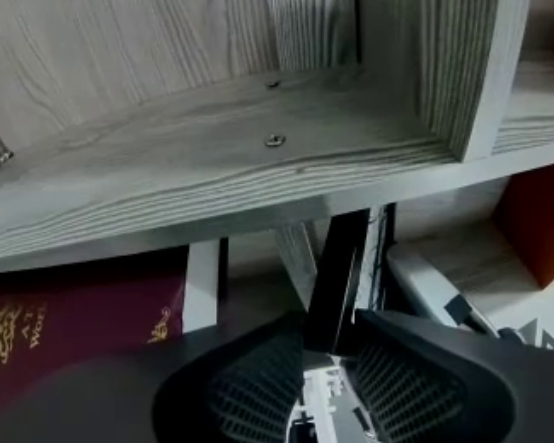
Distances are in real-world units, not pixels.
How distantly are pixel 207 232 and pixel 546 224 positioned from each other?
1.119ft

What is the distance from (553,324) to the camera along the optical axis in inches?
7.91

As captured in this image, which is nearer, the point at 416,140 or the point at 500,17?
the point at 500,17

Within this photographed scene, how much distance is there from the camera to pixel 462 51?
4.7 cm

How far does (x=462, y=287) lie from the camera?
0.894 feet

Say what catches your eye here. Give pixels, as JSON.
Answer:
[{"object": "dark red booklet", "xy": [63, 329]}]

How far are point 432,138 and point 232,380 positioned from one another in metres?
0.101

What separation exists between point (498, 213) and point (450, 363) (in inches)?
13.82

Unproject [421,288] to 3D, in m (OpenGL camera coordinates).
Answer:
(0.095, -0.049, -0.155)

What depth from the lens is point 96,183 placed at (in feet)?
0.366

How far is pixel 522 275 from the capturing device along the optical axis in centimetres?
24.3

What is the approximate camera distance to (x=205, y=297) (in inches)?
4.82

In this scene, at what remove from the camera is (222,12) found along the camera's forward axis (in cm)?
12.7

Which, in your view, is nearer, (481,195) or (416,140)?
(416,140)

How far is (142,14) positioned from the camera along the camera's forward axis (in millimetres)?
126

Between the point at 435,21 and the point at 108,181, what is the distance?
14.3 cm

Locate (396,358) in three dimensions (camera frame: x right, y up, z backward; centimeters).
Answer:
(3.6, -4.6, -7.3)

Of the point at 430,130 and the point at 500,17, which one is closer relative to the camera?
the point at 500,17
